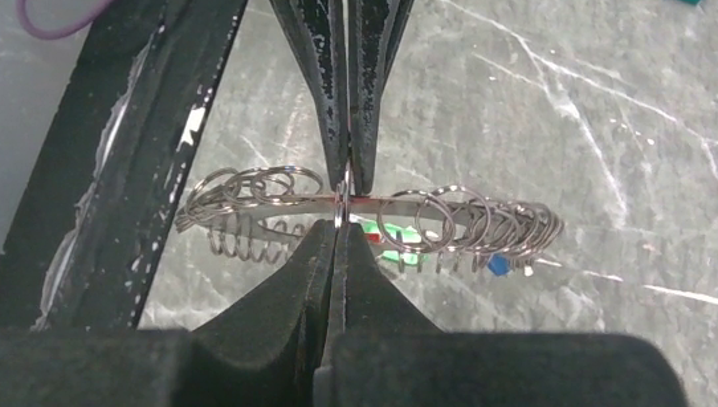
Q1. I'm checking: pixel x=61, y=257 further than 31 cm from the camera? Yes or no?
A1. yes

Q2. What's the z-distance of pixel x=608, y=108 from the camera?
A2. 41.2 cm

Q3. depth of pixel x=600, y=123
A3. 41.0 cm

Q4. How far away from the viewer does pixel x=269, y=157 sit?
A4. 42.8 cm

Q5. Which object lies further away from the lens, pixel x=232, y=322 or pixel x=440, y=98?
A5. pixel x=440, y=98

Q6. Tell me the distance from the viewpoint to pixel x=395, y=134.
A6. 42.3 cm

